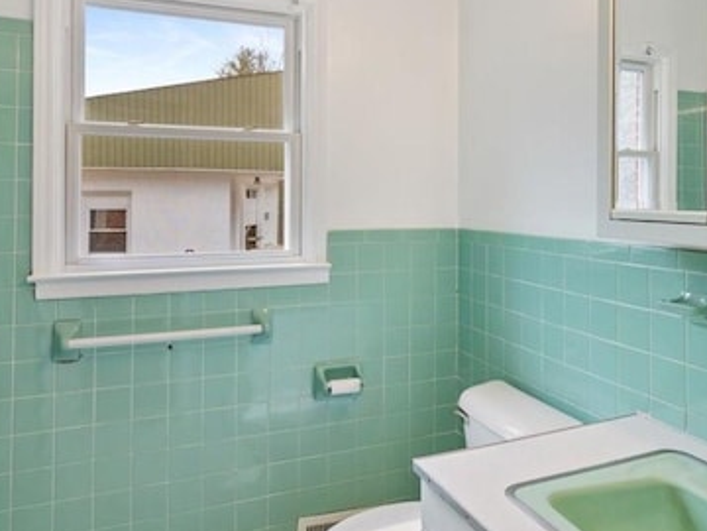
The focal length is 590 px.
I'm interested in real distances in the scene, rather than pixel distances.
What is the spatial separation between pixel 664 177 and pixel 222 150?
4.77 feet

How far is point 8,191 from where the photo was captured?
70.3 inches

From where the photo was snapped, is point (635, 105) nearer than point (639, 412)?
Yes

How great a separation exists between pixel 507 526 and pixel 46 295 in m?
1.49

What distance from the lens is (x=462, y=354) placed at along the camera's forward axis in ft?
7.62

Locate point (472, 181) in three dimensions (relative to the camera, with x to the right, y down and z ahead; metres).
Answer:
(0.46, -0.32, 2.23)

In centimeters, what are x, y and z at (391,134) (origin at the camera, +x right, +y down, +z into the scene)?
(15, -50, 222)

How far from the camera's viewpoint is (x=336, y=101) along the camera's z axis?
2133 mm

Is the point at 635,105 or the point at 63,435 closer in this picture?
the point at 635,105

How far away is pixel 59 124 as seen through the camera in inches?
72.5

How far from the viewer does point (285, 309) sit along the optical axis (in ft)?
6.92

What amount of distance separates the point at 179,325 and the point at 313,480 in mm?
754

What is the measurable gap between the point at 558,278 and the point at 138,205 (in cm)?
140

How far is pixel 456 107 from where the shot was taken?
231cm

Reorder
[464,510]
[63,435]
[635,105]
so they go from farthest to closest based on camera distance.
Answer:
[63,435], [635,105], [464,510]

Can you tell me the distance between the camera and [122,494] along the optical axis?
1959 millimetres

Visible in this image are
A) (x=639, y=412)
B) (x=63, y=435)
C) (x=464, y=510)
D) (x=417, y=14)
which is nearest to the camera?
(x=464, y=510)

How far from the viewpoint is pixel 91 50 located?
1.93 m

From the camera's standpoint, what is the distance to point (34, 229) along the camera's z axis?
1.81m

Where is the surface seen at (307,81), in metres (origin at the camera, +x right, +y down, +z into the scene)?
(-0.16, -0.66, 2.09)

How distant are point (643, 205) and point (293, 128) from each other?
4.23 feet

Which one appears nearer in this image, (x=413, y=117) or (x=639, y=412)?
(x=639, y=412)

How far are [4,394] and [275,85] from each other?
4.37ft
